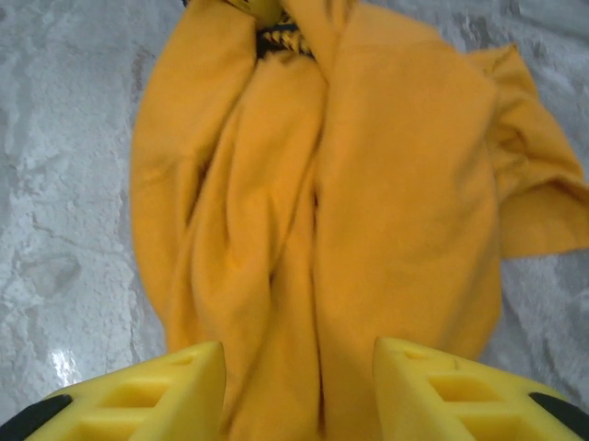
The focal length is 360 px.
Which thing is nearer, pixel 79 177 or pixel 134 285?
pixel 134 285

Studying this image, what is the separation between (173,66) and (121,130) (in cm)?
8.5

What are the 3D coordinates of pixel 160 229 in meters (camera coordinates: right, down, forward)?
(-0.077, 0.005, 0.204)

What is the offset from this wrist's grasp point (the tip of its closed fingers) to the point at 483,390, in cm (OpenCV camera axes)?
(3.4, -0.3, -2.6)

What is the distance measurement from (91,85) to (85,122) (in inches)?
1.93

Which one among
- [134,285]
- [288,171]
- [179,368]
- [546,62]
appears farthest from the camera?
[546,62]

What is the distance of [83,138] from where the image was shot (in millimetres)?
286

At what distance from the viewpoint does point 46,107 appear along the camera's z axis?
0.306 m

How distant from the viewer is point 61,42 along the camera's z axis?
1.178ft

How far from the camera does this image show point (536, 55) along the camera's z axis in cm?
34.4

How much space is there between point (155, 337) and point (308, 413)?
0.100 metres

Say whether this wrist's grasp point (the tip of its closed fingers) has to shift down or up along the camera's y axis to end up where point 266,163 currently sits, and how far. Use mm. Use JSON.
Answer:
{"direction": "up", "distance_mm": 65}

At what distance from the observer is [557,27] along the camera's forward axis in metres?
0.370

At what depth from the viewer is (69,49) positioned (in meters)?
0.353

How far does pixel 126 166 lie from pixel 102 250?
71mm

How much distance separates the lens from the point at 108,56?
13.64 inches

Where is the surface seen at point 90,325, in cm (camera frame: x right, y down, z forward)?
(-11.8, 6.0, 20.5)

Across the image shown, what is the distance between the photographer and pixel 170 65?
0.240 m

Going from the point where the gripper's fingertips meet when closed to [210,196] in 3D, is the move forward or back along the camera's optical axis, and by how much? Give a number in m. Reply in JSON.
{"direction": "forward", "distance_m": 0.089}

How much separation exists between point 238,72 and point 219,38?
35mm

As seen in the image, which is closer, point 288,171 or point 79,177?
point 288,171

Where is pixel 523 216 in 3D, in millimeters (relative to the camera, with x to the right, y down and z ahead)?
(144, -3, 226)

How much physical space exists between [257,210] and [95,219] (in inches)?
5.41

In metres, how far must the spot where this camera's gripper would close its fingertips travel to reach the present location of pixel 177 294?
0.102

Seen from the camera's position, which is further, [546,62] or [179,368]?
[546,62]

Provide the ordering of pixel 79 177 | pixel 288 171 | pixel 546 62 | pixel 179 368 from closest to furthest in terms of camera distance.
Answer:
pixel 179 368 → pixel 288 171 → pixel 79 177 → pixel 546 62

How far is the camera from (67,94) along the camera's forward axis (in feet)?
1.037
